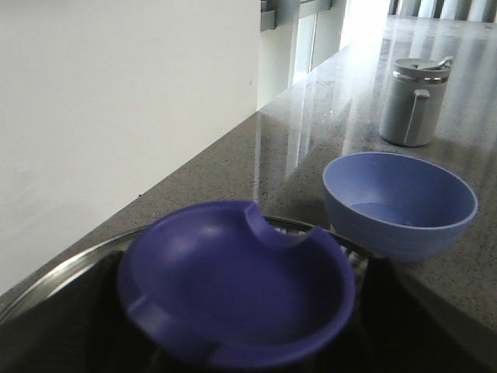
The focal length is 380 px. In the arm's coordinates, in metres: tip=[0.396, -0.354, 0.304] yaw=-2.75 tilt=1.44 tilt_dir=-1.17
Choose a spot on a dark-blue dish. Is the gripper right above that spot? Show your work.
Dark-blue dish: at (233, 284)
Going straight down, the gripper lands at: (247, 279)
Offset right in the image ~ -0.004 m
Offset up in the image ~ -0.004 m
Image right, in the arm's axes = (cos(yaw), sin(yaw)) = (cos(-2.75), sin(-2.75)) = (-0.924, -0.382)
Image up, in the arm's axes = (-sin(yaw), cos(yaw)) = (0.382, -0.924)
Move = offset right * image right + offset up * image up = -0.004 * (-0.924, -0.382) + (-0.004) * (0.382, -0.924) = (0.002, 0.005) m
New position = tip + move = (0.396, -0.354) + (0.002, 0.005) = (0.398, -0.349) m
Length of the move = sqrt(0.002**2 + 0.005**2) = 0.005 m
Lined up (within 0.02 m)? 0.005 < 0.02, so yes
